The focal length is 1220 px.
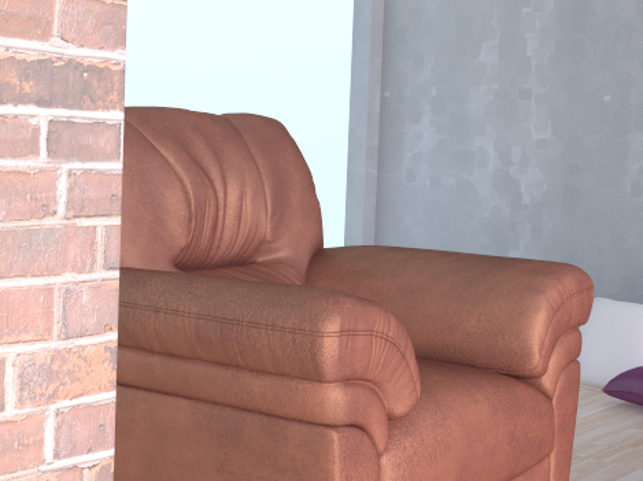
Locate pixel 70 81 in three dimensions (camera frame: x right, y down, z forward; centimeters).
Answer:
(-24, -15, 118)

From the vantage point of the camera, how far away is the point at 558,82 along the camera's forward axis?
15.6 feet

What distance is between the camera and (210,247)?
262 cm

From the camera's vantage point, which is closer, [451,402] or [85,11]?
[85,11]

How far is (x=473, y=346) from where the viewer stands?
2.48m

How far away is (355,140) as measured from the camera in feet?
17.3

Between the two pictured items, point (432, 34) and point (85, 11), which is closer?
point (85, 11)

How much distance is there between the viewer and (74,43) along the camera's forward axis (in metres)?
1.18

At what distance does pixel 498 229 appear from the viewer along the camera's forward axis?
4.95 meters

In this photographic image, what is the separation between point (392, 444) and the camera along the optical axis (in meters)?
2.04

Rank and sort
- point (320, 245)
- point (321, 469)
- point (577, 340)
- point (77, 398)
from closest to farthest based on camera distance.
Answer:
point (77, 398)
point (321, 469)
point (577, 340)
point (320, 245)

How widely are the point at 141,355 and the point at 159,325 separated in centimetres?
10

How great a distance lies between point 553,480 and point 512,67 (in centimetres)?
266

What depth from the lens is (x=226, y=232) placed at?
8.68 ft

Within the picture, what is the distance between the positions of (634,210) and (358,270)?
2.14m

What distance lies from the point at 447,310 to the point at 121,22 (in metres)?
1.44

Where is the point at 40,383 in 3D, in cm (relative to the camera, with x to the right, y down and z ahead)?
(-27, 14, 119)

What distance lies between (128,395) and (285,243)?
2.23 feet

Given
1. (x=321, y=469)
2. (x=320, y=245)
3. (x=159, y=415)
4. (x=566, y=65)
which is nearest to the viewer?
(x=321, y=469)

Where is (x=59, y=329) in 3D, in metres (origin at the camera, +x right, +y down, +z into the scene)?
(-0.25, 0.09, 1.20)

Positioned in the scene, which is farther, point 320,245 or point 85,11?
point 320,245

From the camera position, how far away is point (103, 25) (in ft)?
3.96

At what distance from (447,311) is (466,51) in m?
2.66
